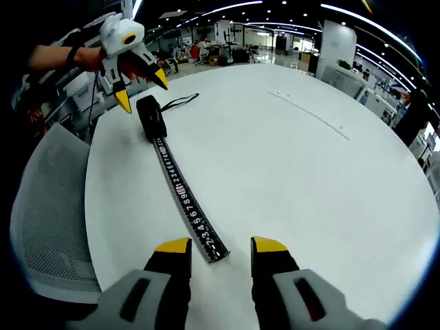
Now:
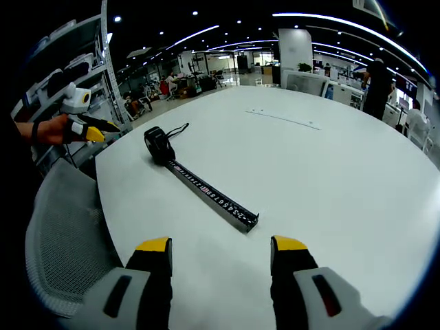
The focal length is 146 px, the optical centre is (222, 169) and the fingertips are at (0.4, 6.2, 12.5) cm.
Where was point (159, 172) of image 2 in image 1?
[146, 151]
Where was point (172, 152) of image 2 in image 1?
[163, 127]
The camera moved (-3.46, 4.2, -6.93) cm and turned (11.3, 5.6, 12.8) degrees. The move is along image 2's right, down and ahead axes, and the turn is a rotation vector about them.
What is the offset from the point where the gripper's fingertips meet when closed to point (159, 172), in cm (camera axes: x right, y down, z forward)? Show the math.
Match in image 1: (146, 151)
Lens distortion: too large to triangulate
Estimated depth ≈ 32.3 cm
Right of the camera ≈ -14.9 cm
Down from the camera ≈ 0.5 cm
Offset = (right, down, depth) - fingertips = (-14.9, 0.5, 32.3) - (0.4, 6.2, 12.5) = (-15.3, -5.7, 19.8) cm
Between the fingers? no
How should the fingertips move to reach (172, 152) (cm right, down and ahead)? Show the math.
Match in image 1: (163, 127)
Lens distortion: too large to triangulate
Estimated depth ≈ 33.5 cm
Right of the camera ≈ -12.1 cm
Down from the camera ≈ -4.3 cm
Offset = (right, down, depth) - fingertips = (-12.1, -4.3, 33.5) - (0.4, 6.2, 12.5) = (-12.5, -10.5, 21.0) cm
Between the fingers? no
